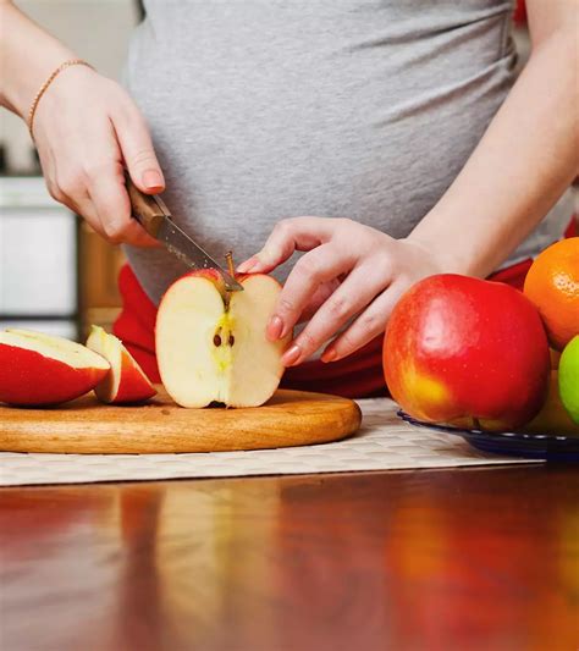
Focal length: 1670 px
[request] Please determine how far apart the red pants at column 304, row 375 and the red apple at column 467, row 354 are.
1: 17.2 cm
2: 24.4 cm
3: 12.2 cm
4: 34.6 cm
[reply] 4: 34.6 cm
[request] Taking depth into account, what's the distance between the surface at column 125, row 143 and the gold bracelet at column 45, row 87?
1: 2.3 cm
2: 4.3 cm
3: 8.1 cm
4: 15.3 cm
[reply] 3: 8.1 cm
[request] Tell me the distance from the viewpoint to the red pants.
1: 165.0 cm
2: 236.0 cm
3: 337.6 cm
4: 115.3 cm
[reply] 4: 115.3 cm
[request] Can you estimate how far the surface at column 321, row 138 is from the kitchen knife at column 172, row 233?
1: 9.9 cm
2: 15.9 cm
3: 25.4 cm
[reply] 2: 15.9 cm
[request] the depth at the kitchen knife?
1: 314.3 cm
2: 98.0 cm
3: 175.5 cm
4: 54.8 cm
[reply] 2: 98.0 cm
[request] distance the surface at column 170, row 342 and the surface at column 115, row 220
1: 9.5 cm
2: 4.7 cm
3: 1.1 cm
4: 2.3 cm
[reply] 1: 9.5 cm
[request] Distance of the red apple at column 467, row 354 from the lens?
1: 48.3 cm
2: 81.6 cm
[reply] 2: 81.6 cm
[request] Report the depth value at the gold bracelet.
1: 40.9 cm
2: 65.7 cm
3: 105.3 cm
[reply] 3: 105.3 cm
